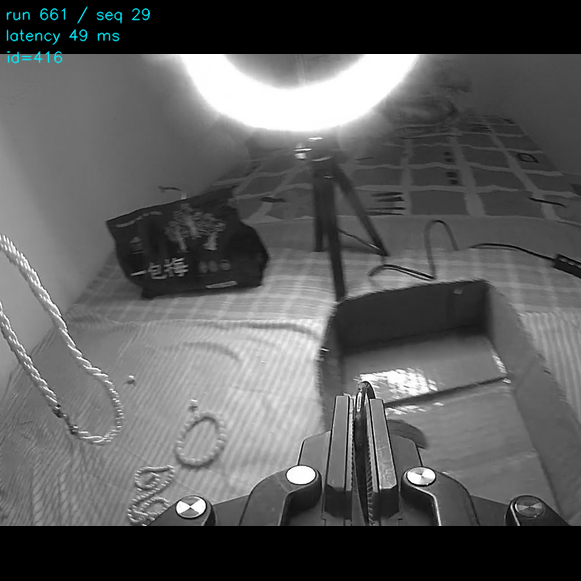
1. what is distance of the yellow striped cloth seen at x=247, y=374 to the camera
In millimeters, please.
378
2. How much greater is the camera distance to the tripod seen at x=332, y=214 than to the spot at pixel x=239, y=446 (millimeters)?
117
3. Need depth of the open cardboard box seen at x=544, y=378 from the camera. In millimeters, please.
215
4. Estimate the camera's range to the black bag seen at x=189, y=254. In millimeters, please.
505
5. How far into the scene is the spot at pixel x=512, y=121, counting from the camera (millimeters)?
1104
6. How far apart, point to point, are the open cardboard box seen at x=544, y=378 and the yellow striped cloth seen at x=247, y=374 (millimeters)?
295
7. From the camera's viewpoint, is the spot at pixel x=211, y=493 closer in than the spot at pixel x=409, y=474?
no
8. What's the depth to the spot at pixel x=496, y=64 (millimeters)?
1099
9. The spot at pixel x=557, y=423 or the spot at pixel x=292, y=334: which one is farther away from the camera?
spot at pixel x=292, y=334
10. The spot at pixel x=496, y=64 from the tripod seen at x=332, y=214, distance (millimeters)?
1376
